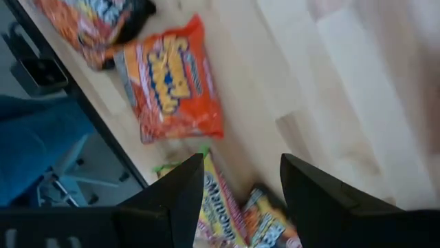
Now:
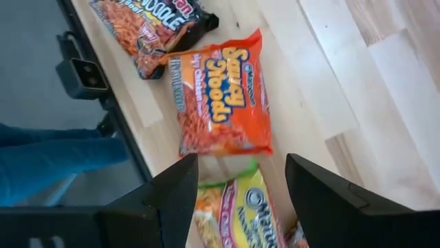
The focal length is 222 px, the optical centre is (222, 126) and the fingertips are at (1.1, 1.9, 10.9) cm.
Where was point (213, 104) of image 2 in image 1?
[160, 97]
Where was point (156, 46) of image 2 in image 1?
[98, 41]
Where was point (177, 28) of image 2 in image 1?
[113, 21]
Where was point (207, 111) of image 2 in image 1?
[156, 104]
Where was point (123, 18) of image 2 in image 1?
[59, 12]
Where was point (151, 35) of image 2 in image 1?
[90, 29]
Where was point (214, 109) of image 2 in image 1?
[162, 101]
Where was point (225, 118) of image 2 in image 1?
[173, 109]
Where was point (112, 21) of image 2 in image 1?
[49, 16]
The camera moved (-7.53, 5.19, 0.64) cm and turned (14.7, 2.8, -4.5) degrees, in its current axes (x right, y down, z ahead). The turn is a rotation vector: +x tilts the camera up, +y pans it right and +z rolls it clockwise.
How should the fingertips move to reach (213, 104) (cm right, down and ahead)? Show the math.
In image 1: (160, 97)
Lens distortion: small
Without the rotation = (160, 97) rotated by (-14.7, -2.8, 4.5) degrees = (149, 149)
Parallax in x = 149 - 213 = -64 px
Pixels from centre = 149 - 222 = -73 px
Depth = (focal length · move right - pixels from centre · move ahead) / parallax = (222 · (-7.53) - (-73) · 0.64) / (-64) = (-1671.66 - (-46.72)) / (-64) = -1624.94 / (-64) = 25.4 cm
Right of the camera = (x - centre x) · depth / focal length = (213 - 222) · 25.4 / 222 = -1.0 cm
Down from the camera = (y - centre y) · depth / focal length = (104 - 126) · 25.4 / 222 = -2.5 cm
Offset = (right, down, depth) - fingertips = (-1.0, -2.5, 25.4) - (1.1, 1.9, 10.9) = (-2.1, -4.4, 14.5) cm
If I closed now, would that point be between the fingertips? no
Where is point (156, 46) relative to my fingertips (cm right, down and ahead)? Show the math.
In image 1: (98, 41)
Lens distortion: small
Without the rotation = (98, 41) rotated by (-14.7, -2.8, 4.5) degrees = (97, 91)
Parallax in x = 97 - 156 = -59 px
Pixels from centre = 97 - 222 = -125 px
Depth = (focal length · move right - pixels from centre · move ahead) / parallax = (222 · (-7.53) - (-125) · 0.64) / (-59) = (-1671.66 - (-80)) / (-59) = -1591.66 / (-59) = 27.0 cm
Right of the camera = (x - centre x) · depth / focal length = (156 - 222) · 27.0 / 222 = -8.0 cm
Down from the camera = (y - centre y) · depth / focal length = (46 - 126) · 27.0 / 222 = -9.7 cm
Offset = (right, down, depth) - fingertips = (-8.0, -9.7, 27.0) - (1.1, 1.9, 10.9) = (-9.1, -11.6, 16.1) cm
If I closed now, would that point be between the fingertips? no
